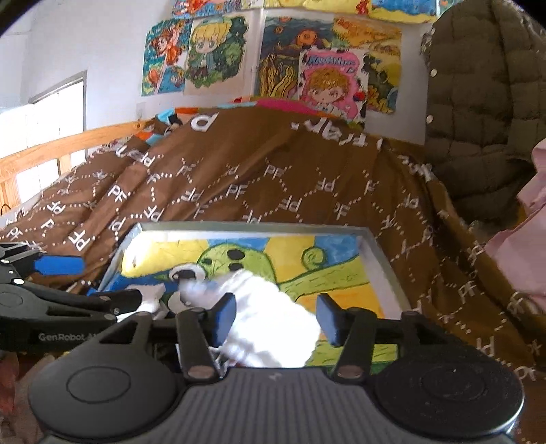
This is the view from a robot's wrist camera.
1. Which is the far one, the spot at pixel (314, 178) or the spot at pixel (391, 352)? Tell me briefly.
The spot at pixel (314, 178) is more distant.
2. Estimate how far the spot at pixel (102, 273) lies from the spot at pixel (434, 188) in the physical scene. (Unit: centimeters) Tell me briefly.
It's about 57.7 cm.
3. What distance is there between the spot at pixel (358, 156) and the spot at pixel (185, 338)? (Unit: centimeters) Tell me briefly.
About 45.5 cm apart.
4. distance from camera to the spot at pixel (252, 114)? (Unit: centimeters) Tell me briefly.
Around 52.2 cm.
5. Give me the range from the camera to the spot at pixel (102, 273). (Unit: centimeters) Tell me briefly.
I'd estimate 26.8 cm.
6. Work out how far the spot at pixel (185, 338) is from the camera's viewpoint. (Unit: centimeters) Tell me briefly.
Estimated at 7.3 cm.
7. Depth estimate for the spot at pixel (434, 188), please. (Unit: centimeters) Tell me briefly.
I'd say 42.3 cm.
